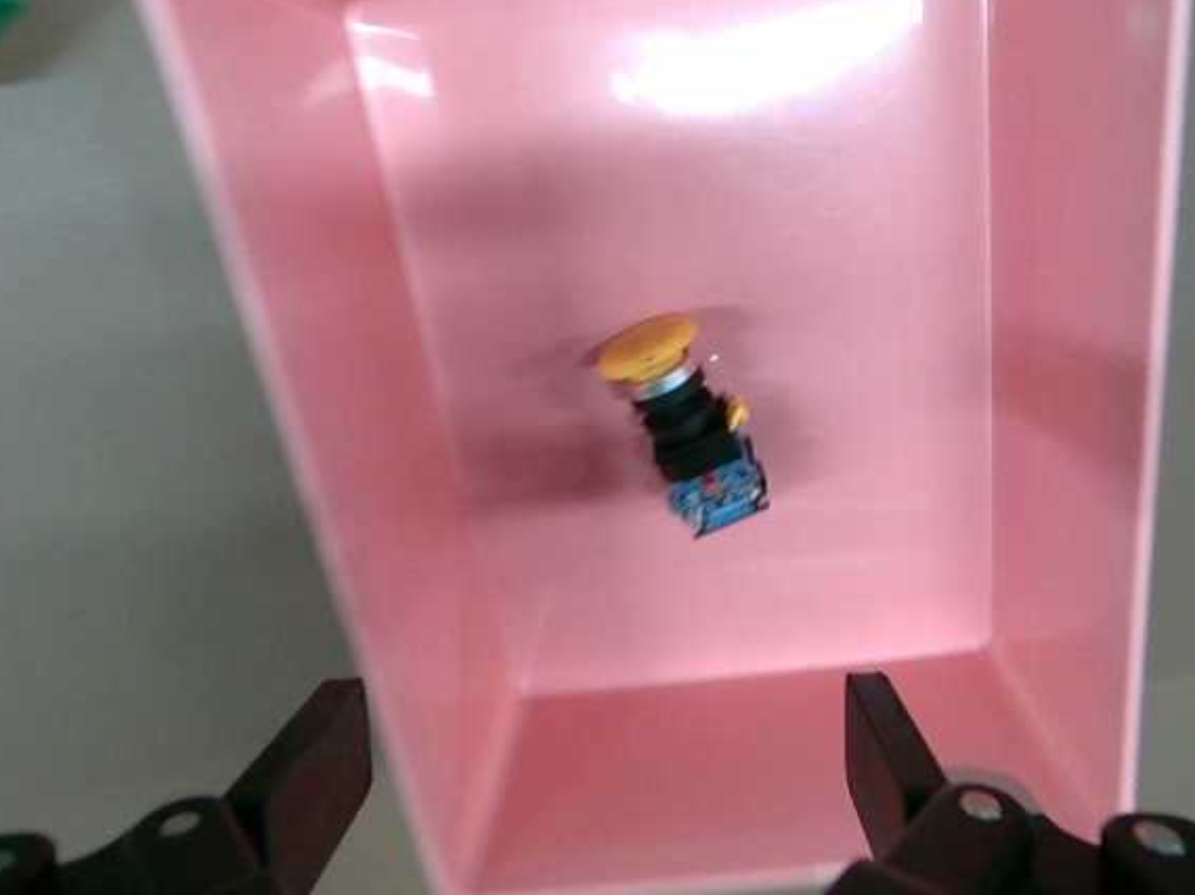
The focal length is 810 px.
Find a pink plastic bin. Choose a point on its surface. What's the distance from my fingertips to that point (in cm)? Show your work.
Where the fingertips would meet: pixel (607, 690), depth ≈ 16.4 cm
Pink plastic bin: pixel (858, 128), depth ≈ 28.8 cm
Ahead = object depth − fingertip depth = 28.8 − 16.4 = 12.4 cm
Right of the fingertips ≈ 8.1 cm
Down from the fingertips ≈ -15.5 cm
Straight-line distance = √(ahead² + right² + down²) = √(12.4² + 8.1² + (-15.5)²) = 21.4 cm
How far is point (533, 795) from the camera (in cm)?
32.8
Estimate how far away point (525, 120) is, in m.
0.29
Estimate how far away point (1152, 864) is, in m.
0.09
